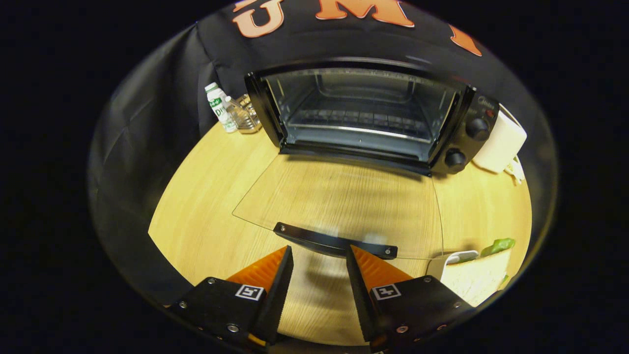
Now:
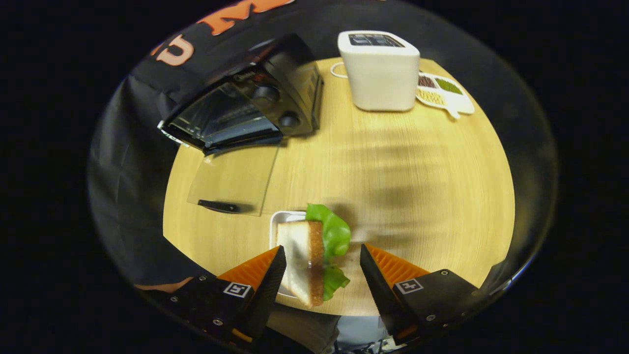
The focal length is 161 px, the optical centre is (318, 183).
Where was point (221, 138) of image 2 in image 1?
[321, 139]
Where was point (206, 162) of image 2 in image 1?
[279, 163]
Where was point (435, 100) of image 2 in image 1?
[505, 167]
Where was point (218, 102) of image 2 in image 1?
[310, 91]
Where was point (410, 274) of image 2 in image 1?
on the gripper
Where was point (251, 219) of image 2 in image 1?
hidden
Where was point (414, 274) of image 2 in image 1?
on the gripper
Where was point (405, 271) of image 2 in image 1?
on the gripper
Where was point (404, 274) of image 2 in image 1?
on the gripper
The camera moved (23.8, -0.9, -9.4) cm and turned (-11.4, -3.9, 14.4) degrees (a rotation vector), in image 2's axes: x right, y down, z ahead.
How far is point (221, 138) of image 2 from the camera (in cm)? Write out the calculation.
Same point in image 1: (321, 139)
Lens distortion: too large to triangulate
Depth: about 34.0 cm
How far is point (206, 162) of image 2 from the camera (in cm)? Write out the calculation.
Same point in image 1: (279, 163)
Lens distortion: too large to triangulate
Depth: about 36.3 cm
